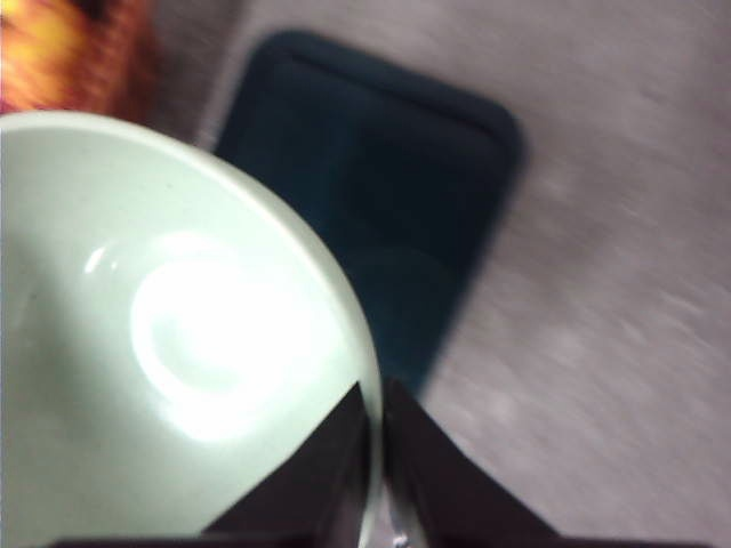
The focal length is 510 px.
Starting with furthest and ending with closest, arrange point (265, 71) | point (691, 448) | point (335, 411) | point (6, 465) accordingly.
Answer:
point (265, 71) → point (691, 448) → point (6, 465) → point (335, 411)

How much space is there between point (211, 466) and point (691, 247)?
22.3cm

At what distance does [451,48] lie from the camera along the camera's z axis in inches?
10.54

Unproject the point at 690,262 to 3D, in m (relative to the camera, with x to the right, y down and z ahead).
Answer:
(0.145, -0.005, 0.239)

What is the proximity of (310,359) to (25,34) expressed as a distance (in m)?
0.224

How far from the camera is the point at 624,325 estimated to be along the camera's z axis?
0.244 m

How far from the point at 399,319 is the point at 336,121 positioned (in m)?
0.111

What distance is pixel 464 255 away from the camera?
10.17 inches

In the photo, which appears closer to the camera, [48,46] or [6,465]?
[6,465]

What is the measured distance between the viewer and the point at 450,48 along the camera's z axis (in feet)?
0.878

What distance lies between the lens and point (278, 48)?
28.4cm

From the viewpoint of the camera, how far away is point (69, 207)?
0.137 m

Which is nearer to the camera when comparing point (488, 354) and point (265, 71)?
point (488, 354)

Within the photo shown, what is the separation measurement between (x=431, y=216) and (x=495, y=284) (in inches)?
1.86

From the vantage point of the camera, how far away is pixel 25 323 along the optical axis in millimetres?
151

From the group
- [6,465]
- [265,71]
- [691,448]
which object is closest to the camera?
[6,465]

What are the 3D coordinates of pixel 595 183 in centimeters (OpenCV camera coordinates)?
(10.6, -4.3, 24.9)

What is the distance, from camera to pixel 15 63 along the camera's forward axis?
0.243 m

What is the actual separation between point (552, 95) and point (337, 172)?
0.114m

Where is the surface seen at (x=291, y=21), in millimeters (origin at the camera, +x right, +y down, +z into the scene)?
(-46, -140, 289)

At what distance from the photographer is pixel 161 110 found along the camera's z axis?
306 millimetres

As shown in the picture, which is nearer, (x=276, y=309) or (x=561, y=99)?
(x=276, y=309)
